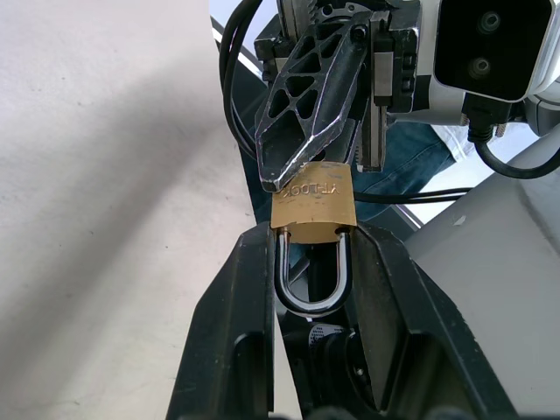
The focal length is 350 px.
Q1. How wide is the small brass padlock from the gripper's point of view? Roughly is fine.
A1. It measures about 23 millimeters.

Q2. In this picture, how far from the camera is the small brass padlock? Roughly is fine.
A2. About 95 millimeters.

